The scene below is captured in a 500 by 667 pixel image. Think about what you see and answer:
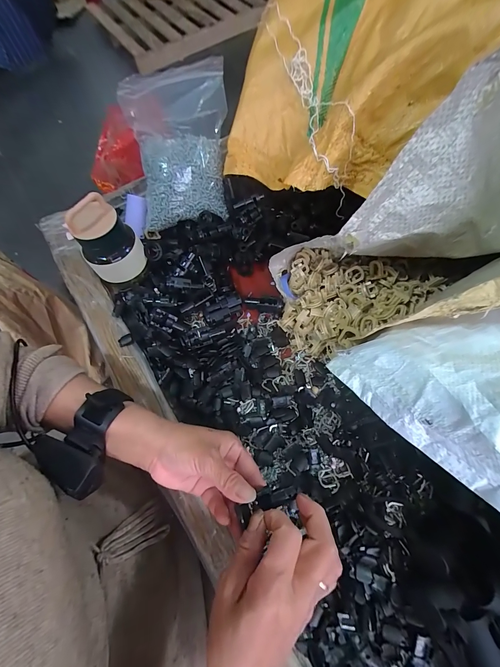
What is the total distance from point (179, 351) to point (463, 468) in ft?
1.06

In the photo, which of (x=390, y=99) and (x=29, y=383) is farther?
(x=390, y=99)

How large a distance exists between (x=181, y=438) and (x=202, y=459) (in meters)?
0.03

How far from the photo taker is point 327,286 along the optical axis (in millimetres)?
380

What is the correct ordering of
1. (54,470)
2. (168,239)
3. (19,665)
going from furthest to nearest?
(168,239) > (54,470) > (19,665)

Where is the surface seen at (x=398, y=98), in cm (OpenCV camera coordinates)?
(16.2, -25.7, 30.7)

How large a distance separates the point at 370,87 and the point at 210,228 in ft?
0.82

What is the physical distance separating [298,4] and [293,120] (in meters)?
0.12

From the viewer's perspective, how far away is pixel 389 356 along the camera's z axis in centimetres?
27.7

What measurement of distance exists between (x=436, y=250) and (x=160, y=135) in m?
0.40

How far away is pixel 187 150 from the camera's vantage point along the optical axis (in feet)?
1.30

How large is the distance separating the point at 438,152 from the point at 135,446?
36.6 centimetres

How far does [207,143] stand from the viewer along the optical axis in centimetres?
41.1

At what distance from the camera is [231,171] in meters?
0.40

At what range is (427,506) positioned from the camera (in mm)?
295

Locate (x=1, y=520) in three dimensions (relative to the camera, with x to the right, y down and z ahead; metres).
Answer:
(-0.160, 0.120, 0.181)

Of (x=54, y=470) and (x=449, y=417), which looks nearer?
(x=449, y=417)

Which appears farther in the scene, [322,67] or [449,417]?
[322,67]

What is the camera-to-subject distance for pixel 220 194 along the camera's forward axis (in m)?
0.44

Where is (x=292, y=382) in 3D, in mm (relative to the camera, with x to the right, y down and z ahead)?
(55, 63, 360)

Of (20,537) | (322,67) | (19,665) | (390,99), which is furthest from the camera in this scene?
(322,67)

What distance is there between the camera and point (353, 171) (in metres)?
0.37

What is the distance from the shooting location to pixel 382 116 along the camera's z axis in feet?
1.05
